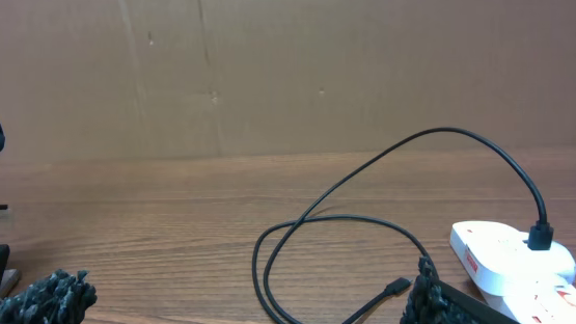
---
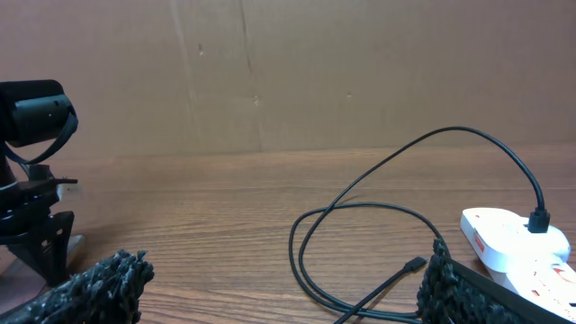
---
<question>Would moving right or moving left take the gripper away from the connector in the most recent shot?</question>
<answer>left</answer>
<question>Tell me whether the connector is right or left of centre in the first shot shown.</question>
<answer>right</answer>
